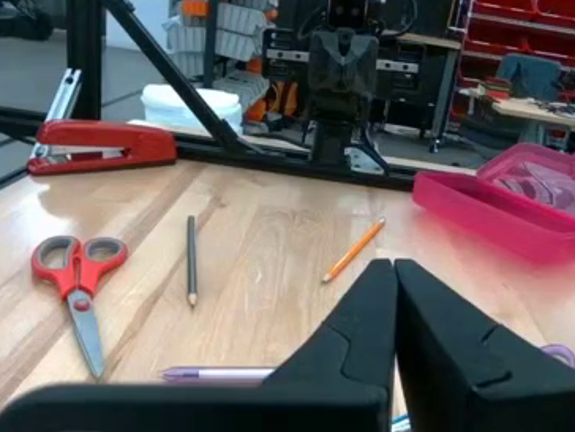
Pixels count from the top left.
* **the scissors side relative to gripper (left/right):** Left
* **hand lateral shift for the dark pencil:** 0.16 m to the left
